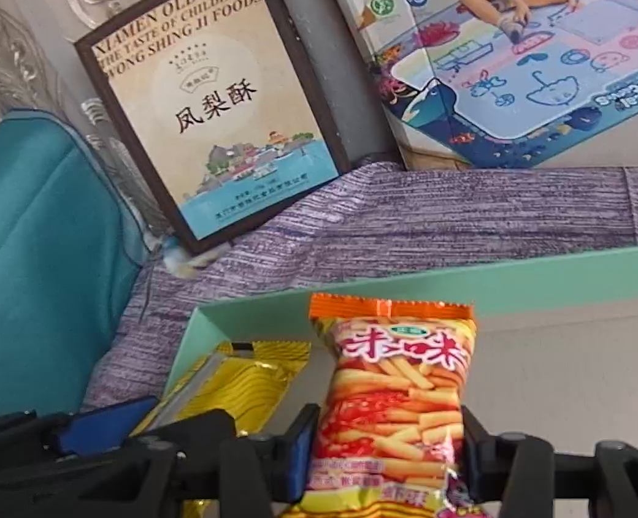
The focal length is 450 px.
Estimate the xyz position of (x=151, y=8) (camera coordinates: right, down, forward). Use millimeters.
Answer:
(-138, -199, 306)

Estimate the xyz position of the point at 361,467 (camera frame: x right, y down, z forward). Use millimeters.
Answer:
(9, 51, 103)

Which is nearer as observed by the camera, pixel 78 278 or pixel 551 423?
pixel 551 423

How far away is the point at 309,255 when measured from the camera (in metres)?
0.354

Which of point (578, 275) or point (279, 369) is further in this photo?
point (279, 369)

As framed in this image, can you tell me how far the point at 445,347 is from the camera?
0.431ft

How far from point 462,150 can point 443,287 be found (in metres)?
0.159

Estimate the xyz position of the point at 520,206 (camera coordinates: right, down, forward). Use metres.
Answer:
(0.140, -0.039, 0.297)

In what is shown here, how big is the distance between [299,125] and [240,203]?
0.086m

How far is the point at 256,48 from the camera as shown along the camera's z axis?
333 millimetres

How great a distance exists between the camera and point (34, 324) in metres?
0.358

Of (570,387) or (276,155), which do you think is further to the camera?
(276,155)

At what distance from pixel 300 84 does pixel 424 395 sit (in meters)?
0.297

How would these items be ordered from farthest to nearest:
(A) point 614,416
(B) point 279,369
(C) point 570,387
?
(B) point 279,369, (C) point 570,387, (A) point 614,416

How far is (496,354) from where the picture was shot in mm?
228

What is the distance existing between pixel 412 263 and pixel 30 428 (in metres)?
0.251

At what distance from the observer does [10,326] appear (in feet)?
1.100

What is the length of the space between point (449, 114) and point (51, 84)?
365mm

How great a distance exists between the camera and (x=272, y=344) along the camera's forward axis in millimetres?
285

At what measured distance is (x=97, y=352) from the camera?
420 millimetres

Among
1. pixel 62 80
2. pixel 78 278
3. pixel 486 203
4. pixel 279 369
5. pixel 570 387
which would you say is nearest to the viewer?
pixel 570 387

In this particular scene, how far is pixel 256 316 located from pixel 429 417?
0.571 feet

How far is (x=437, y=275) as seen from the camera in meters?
0.217
